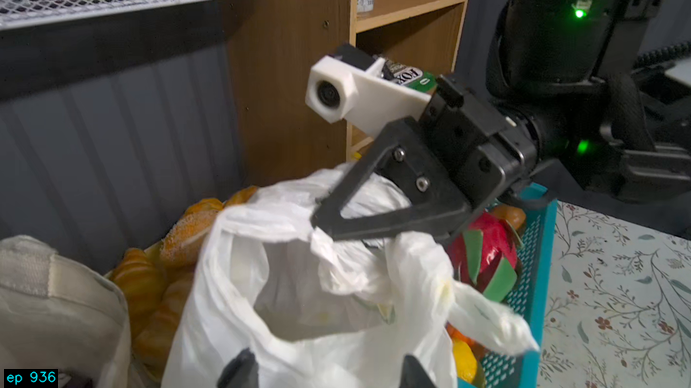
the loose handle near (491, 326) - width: 1.7 cm
